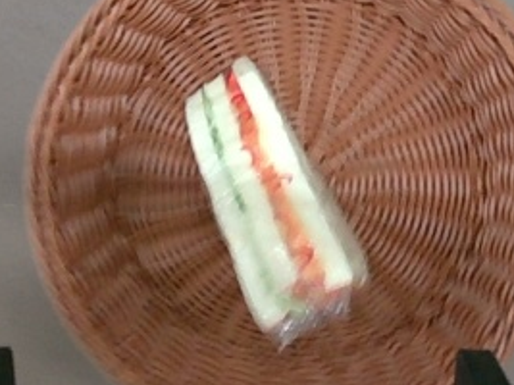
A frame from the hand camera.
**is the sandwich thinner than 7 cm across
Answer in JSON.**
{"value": true}

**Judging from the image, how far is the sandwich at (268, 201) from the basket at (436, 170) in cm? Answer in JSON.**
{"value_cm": 12.3}

